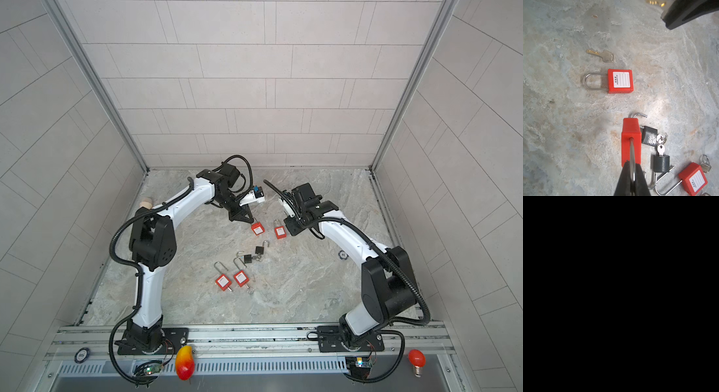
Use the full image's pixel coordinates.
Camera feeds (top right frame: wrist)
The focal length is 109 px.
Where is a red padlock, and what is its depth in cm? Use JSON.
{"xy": [631, 136], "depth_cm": 10.8}
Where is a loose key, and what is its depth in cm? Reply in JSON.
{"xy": [604, 55], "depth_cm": 21.5}
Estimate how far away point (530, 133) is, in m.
0.168
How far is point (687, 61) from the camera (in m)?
0.279
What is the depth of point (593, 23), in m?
0.219
